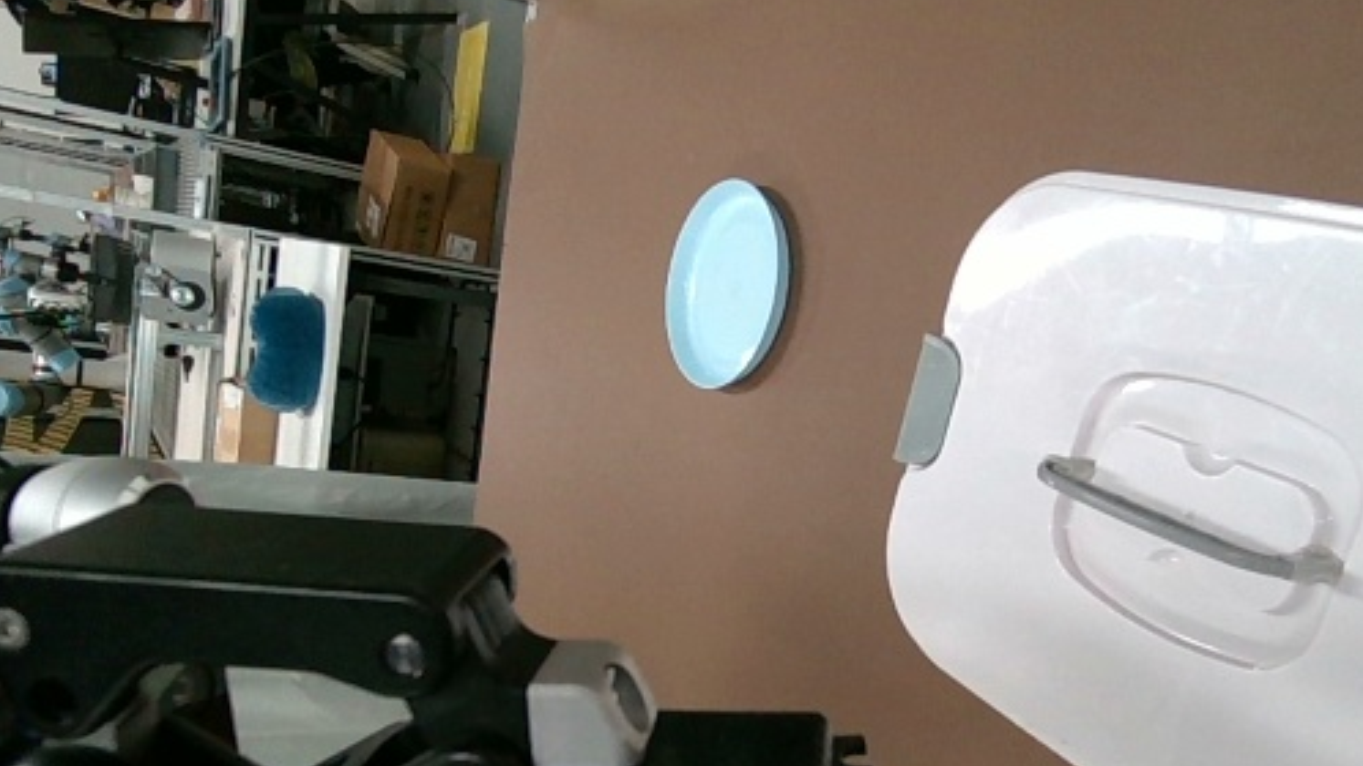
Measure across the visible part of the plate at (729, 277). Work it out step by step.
Actual span ≈ 18.5 cm
Edges: (728, 181), (728, 384)
Span in pixels = 384 − 181 = 203 px
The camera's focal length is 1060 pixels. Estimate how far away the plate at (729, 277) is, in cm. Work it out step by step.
Distance = focal length × actual span ÷ span in pixels = 1060 × 18.5 ÷ 203 = 96.6 cm
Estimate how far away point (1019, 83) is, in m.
0.70
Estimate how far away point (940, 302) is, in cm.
75.3
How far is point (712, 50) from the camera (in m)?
1.02
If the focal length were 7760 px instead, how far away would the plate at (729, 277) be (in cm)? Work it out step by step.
Distance = focal length × actual span ÷ span in pixels = 7760 × 18.5 ÷ 203 = 707.2 cm
